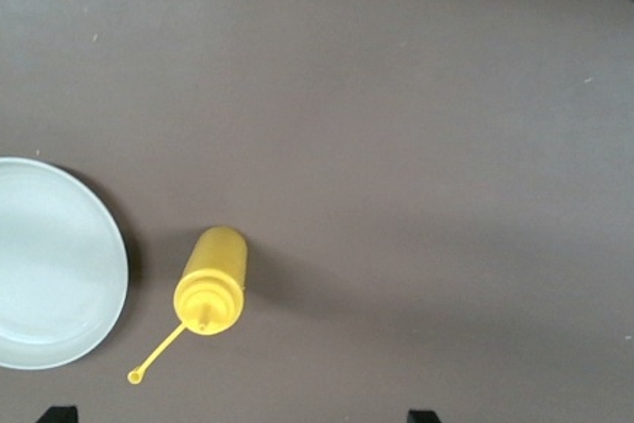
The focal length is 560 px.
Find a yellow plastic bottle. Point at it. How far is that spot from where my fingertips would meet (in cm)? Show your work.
Where the fingertips would meet: at (247, 422), depth ≈ 16.4 cm
Yellow plastic bottle: at (212, 287), depth ≈ 37.5 cm
Ahead = object depth − fingertip depth = 37.5 − 16.4 = 21.1 cm
Right of the fingertips ≈ -3.8 cm
Down from the fingertips ≈ -1.3 cm
Distance = √(ahead² + right² + down²) = √(21.1² + (-3.8)² + (-1.3)²) = 21.5 cm
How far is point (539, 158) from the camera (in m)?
0.500
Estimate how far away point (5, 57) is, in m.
0.487
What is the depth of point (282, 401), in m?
0.553
